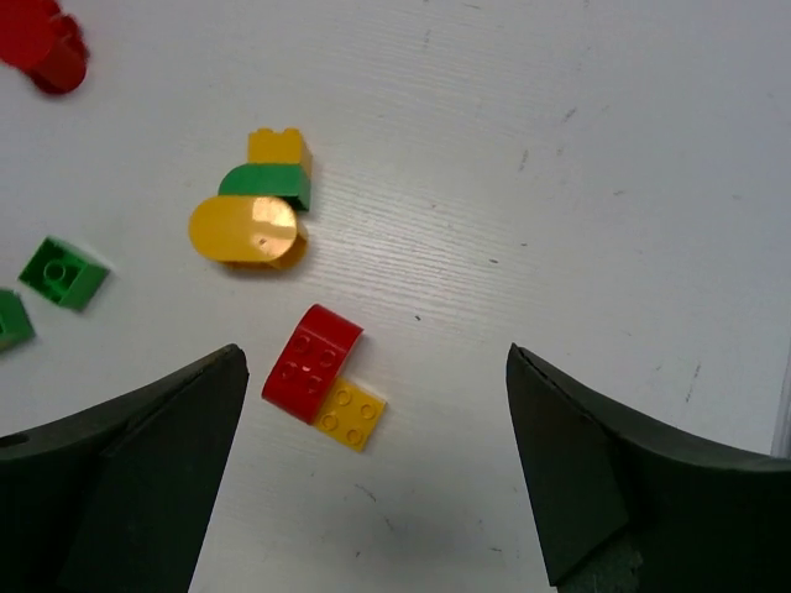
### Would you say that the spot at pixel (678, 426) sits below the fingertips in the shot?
Yes.

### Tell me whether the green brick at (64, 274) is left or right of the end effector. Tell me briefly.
From the hand's current position, the green brick at (64, 274) is to the left.

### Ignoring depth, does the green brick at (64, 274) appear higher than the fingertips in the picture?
Yes.

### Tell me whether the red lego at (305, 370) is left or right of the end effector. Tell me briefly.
From the hand's current position, the red lego at (305, 370) is to the left.

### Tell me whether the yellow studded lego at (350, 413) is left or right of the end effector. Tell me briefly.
From the hand's current position, the yellow studded lego at (350, 413) is to the left.

